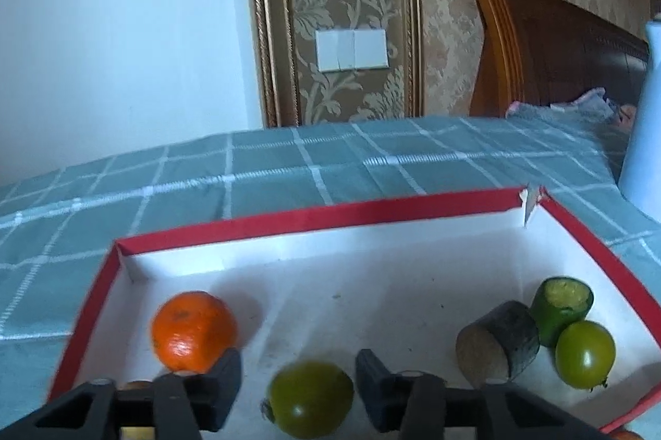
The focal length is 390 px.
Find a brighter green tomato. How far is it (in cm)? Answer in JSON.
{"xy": [586, 354], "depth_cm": 14.2}
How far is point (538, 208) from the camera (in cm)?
26.1
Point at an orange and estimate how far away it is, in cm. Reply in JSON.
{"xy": [194, 331], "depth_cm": 17.3}
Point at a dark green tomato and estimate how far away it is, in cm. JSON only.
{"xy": [311, 400], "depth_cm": 12.5}
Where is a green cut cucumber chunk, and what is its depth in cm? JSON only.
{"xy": [562, 309], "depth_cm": 16.4}
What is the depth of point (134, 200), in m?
0.381
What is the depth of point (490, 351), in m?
0.152
